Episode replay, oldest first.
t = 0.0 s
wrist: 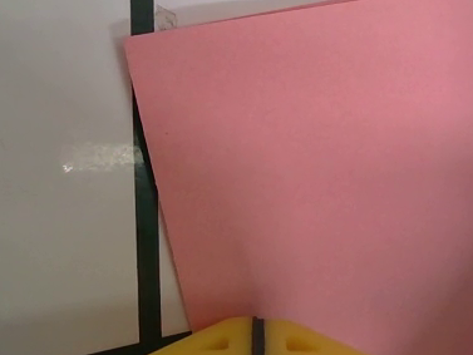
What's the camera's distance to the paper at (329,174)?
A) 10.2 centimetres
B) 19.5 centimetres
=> A
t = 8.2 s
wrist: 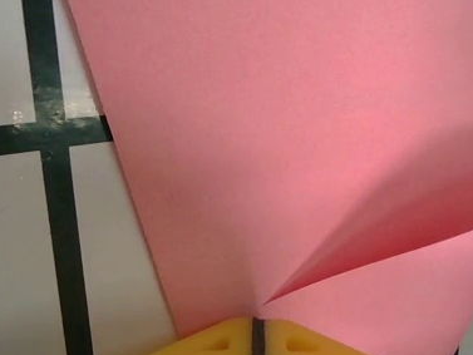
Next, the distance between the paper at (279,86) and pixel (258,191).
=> 2.0 centimetres
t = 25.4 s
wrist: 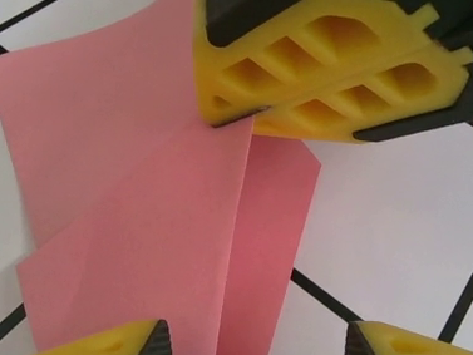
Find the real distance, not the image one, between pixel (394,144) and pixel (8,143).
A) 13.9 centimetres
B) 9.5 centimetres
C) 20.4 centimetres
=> A
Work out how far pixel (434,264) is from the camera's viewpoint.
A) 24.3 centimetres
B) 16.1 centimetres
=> B
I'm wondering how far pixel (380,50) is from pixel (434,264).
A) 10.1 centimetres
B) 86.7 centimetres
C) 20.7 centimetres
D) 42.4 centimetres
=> A
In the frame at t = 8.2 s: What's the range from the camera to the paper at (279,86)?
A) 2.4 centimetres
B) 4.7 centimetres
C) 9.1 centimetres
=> C
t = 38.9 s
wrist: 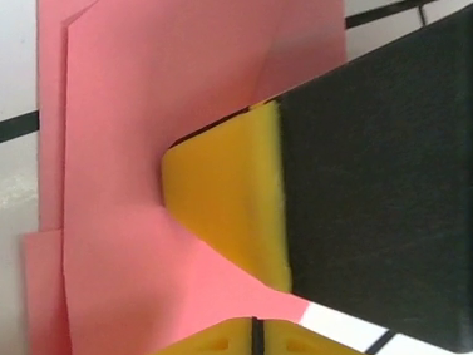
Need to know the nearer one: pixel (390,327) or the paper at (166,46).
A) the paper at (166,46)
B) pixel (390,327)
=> B
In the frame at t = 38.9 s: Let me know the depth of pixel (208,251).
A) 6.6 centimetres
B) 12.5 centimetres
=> B
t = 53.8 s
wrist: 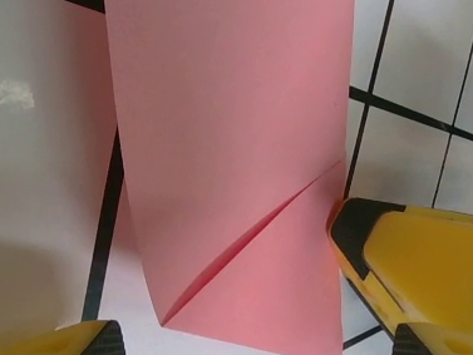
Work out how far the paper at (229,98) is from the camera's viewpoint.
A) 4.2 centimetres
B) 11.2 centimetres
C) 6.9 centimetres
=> B
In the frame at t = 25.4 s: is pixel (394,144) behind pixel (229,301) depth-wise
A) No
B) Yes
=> B
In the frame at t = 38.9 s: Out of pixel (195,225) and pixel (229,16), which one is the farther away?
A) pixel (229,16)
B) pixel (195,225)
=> A
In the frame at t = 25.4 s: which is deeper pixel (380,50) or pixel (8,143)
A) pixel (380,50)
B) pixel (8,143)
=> B
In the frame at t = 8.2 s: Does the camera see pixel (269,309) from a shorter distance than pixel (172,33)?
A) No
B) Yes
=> A
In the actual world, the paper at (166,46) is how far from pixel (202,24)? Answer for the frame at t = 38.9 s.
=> 1.3 centimetres
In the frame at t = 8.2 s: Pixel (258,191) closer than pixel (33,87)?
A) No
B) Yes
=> A
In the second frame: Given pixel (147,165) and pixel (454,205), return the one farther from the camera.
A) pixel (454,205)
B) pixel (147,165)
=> A
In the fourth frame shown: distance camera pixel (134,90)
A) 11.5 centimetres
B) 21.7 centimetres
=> A
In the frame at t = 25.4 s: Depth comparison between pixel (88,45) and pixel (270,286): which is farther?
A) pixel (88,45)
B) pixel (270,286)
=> A
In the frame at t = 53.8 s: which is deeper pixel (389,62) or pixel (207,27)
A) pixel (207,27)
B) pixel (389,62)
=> B
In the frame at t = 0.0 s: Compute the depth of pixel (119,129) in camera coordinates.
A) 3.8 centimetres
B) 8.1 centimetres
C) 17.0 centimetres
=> B
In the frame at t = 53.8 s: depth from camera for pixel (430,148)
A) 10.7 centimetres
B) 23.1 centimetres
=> B
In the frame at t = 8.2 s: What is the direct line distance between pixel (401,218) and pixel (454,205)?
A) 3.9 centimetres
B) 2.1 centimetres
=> B
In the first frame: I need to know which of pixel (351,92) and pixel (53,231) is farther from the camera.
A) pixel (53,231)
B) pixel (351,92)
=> B
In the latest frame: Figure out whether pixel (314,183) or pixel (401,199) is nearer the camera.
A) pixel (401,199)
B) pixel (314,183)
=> B
